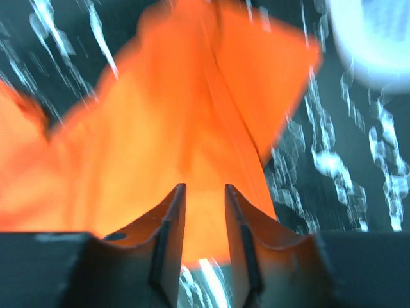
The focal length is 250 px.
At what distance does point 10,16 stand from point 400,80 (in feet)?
1.16

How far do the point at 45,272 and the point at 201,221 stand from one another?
0.27 m

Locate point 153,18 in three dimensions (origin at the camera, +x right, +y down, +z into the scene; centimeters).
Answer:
(-4.7, -12.0, 21.6)

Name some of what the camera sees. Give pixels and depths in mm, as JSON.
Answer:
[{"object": "orange cloth", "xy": [161, 128], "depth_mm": 253}]

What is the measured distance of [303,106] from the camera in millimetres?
237

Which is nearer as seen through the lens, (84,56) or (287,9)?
(287,9)

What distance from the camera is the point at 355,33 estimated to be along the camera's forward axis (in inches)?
8.26

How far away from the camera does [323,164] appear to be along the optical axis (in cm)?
25.8

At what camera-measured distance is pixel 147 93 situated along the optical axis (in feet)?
0.79

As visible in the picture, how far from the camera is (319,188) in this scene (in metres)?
0.27

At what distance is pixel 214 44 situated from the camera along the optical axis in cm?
22.0

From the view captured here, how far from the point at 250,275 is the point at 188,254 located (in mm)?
268

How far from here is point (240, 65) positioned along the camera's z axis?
0.23 meters

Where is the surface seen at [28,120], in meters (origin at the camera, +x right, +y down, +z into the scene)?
(-0.186, -0.037, 0.258)

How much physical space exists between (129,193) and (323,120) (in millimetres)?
219

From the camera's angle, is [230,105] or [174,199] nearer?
[174,199]

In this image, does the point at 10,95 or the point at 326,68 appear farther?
the point at 10,95

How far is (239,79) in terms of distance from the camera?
0.755ft
